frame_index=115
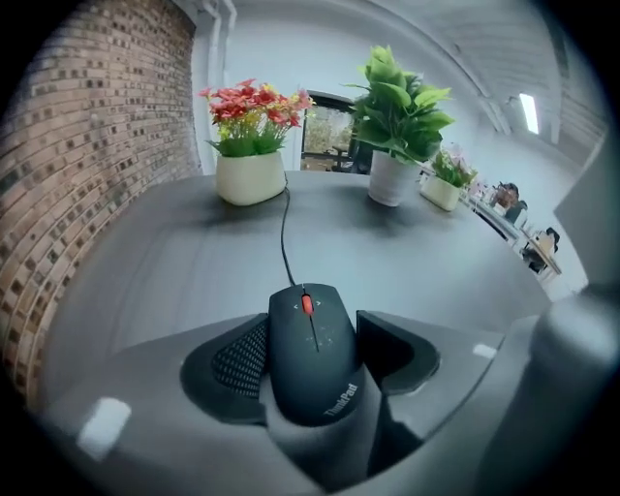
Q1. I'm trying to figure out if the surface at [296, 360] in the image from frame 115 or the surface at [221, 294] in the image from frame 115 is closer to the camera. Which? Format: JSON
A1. {"value": "surface at [296, 360] in the image from frame 115"}

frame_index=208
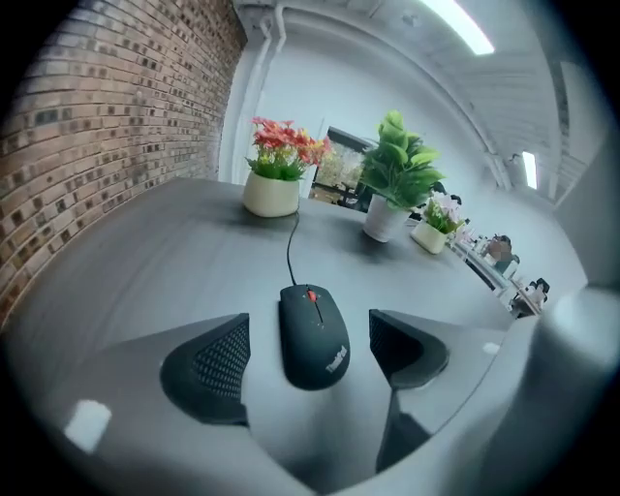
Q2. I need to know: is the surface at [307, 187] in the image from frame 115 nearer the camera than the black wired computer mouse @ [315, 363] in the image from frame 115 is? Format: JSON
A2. {"value": false}

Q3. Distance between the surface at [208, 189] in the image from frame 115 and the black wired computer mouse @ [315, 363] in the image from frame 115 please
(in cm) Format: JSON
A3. {"value_cm": 38}

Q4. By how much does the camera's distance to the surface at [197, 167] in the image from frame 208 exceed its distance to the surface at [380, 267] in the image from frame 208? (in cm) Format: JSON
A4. {"value_cm": 94}

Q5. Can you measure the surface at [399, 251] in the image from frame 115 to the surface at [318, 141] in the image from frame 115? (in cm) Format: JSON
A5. {"value_cm": 263}

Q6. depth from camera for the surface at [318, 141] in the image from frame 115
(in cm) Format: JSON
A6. {"value_cm": 216}

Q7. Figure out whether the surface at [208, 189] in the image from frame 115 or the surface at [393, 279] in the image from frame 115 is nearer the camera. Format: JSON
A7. {"value": "surface at [393, 279] in the image from frame 115"}

